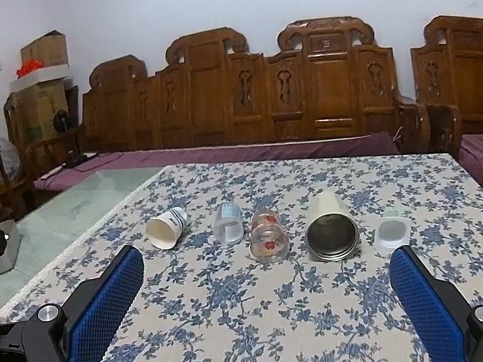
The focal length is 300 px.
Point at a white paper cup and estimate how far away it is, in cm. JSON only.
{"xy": [166, 230], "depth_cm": 57.3}
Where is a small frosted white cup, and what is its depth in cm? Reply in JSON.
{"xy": [391, 231], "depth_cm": 48.3}
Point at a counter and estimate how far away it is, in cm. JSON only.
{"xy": [367, 326], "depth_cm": 34.6}
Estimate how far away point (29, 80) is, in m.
1.62
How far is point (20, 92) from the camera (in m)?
1.64
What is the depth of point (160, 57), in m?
1.80
